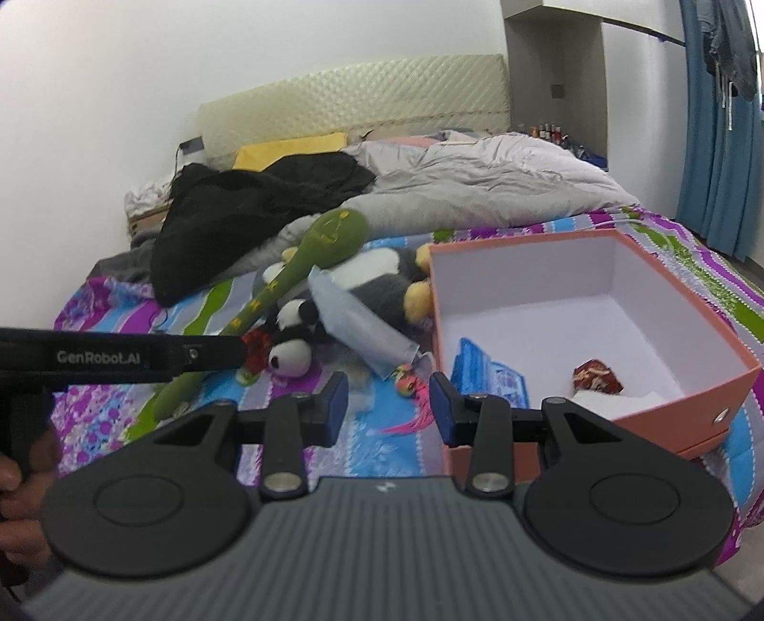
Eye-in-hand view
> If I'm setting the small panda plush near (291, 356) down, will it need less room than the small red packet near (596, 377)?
no
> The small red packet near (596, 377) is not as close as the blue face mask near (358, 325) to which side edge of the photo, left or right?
left
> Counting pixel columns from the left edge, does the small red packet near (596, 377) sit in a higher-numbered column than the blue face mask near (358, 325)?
yes
